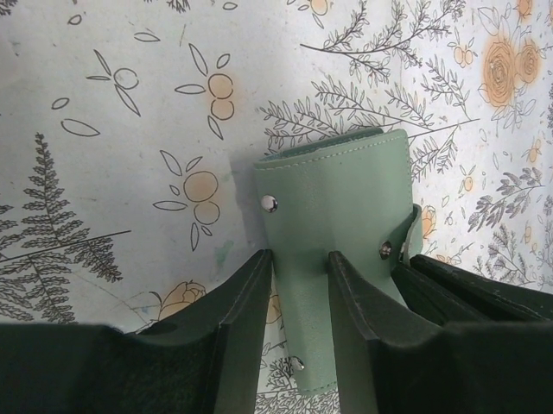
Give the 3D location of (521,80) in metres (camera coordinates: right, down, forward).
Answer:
(0.172, -0.089, 0.247)

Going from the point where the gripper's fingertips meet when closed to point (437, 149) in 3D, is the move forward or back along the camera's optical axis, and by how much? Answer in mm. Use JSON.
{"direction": "forward", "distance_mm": 56}

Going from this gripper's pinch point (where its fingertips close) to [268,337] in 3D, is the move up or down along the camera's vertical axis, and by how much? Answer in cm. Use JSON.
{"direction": "down", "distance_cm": 3.5}

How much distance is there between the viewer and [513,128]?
24.8 cm

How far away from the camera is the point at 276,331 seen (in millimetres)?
160

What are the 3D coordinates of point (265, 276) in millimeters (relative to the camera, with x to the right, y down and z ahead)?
(-4, 24, 129)

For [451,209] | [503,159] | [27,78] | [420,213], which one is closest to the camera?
[27,78]

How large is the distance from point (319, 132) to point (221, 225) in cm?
5.9

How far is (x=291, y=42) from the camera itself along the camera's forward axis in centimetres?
14.9

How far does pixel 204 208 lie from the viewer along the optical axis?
0.137m

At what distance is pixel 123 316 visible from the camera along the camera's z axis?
0.127 meters

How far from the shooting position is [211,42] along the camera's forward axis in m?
0.132

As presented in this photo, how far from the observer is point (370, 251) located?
0.160 meters

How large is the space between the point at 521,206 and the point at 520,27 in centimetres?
12.7

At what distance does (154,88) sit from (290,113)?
0.054 metres

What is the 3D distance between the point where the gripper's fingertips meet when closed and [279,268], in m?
0.010

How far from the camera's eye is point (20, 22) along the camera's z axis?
0.105m

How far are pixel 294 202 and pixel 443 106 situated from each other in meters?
0.122

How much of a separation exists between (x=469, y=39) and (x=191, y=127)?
0.584 ft

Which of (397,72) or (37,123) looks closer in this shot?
(37,123)

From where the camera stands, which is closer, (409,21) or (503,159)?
(409,21)

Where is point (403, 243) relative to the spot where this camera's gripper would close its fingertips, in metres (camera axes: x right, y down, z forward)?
(0.050, -0.003, 0.021)

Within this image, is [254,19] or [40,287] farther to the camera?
[254,19]

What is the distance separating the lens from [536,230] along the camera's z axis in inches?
11.20

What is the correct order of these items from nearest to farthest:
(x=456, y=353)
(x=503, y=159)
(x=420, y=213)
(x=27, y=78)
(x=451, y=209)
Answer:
1. (x=456, y=353)
2. (x=27, y=78)
3. (x=420, y=213)
4. (x=451, y=209)
5. (x=503, y=159)

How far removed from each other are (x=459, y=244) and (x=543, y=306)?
121 millimetres

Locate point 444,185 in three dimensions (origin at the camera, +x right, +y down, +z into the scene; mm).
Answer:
(100, -13, 213)
